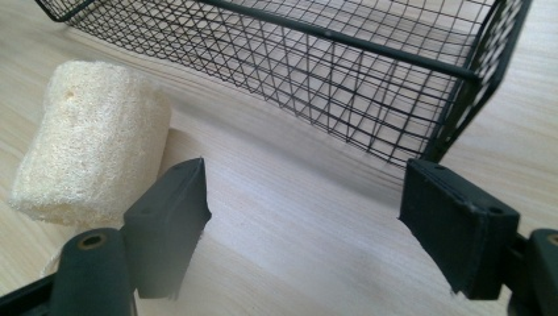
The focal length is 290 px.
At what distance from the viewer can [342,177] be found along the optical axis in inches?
6.59

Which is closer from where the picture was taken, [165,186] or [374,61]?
[165,186]

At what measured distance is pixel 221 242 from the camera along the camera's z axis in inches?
6.14

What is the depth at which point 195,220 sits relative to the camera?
0.088m

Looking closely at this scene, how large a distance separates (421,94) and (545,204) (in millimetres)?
87

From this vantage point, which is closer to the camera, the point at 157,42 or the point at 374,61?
the point at 374,61

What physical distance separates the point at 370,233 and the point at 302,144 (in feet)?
0.221

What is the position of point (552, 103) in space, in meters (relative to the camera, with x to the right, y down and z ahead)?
(0.168, -0.033, 0.174)

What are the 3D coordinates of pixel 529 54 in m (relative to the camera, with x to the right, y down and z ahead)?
(0.173, -0.071, 0.196)

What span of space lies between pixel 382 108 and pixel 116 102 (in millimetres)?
158

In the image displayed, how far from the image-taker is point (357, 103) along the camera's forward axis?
0.635 ft

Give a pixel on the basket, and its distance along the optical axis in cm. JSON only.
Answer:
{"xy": [453, 125], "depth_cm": 11.5}

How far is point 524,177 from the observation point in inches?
6.07

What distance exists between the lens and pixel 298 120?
193 millimetres

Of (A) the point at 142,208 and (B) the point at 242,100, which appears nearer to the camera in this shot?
(A) the point at 142,208

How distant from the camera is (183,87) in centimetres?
22.4

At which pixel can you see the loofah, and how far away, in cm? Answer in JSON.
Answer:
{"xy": [92, 148], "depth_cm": 13.3}

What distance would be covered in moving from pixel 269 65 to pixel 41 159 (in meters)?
0.155

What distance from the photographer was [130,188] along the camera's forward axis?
0.140 metres
